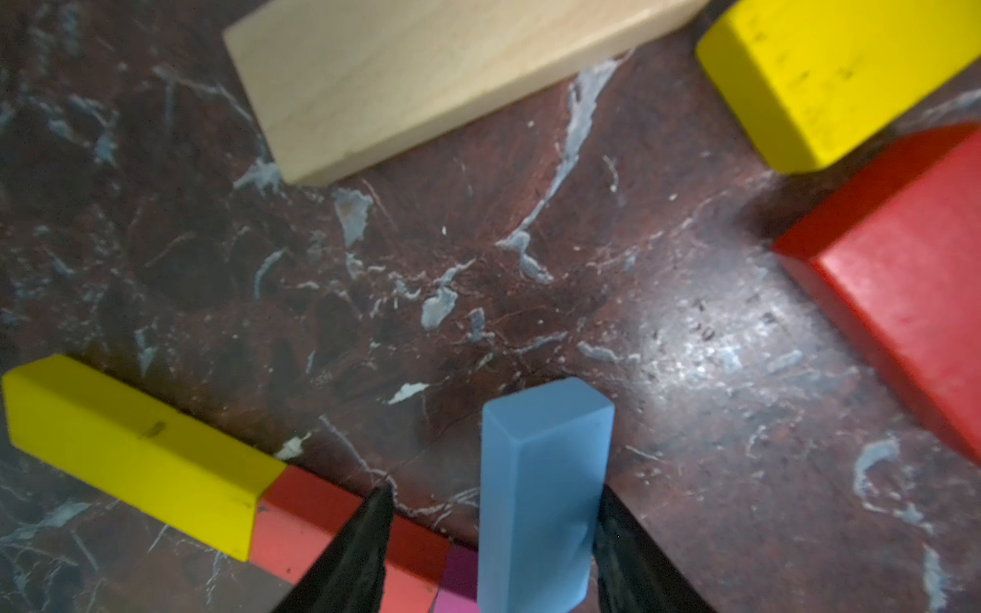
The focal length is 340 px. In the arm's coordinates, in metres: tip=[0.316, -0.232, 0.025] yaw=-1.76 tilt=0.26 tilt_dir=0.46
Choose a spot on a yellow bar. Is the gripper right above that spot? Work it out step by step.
Yellow bar: at (83, 422)
Where the gripper would land: (490, 500)
Offset right in the picture ≈ -0.129 m
Offset up in the picture ≈ 0.014 m
Picture right, in the arm's axes = (cos(yaw), sin(yaw)) = (cos(-1.76), sin(-1.76)) = (-0.188, -0.982)
Picture up, in the arm's axes = (-sin(yaw), cos(yaw)) = (0.982, -0.188)
Move = offset right · picture right + offset up · picture up = -0.129 · (-0.188, -0.982) + 0.014 · (0.982, -0.188) = (0.038, 0.124) m
Target = tip + move = (0.316, -0.232) + (0.038, 0.124) = (0.354, -0.108) m
Distance to move = √(0.038² + 0.124²) = 0.130 m
Lined up (within 0.02 m)? 0.130 ≥ 0.02, so no
